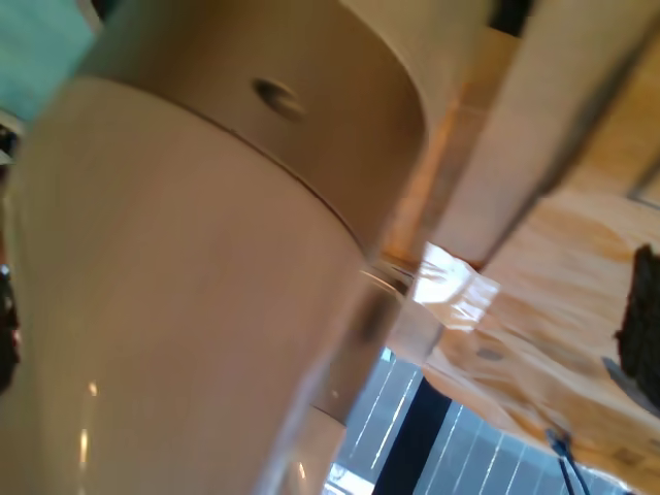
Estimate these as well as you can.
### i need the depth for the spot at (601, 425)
approximately 52.3 centimeters

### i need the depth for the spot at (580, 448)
approximately 58.5 centimeters

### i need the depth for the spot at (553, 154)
approximately 21.3 centimeters

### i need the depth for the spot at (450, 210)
approximately 32.1 centimeters

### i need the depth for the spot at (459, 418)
approximately 343.8 centimeters

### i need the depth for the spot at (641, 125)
approximately 16.3 centimeters

